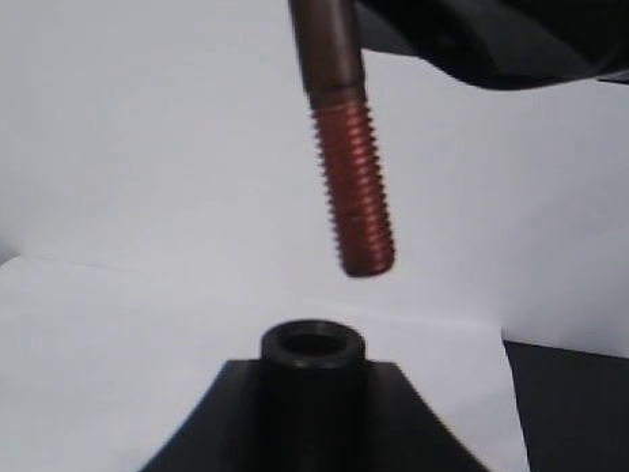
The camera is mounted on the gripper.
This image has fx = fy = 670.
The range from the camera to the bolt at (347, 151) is 4 inches.
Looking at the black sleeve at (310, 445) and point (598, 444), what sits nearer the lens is the black sleeve at (310, 445).
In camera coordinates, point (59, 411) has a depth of 21 inches.
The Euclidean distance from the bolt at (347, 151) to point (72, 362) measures 22 inches.
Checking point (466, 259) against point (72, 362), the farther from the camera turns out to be point (466, 259).
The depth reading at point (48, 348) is 24 inches.
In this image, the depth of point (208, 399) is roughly 4 inches.
